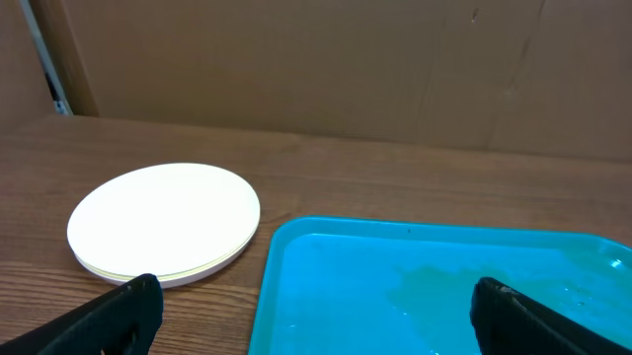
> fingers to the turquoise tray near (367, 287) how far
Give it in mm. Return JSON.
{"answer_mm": 226}
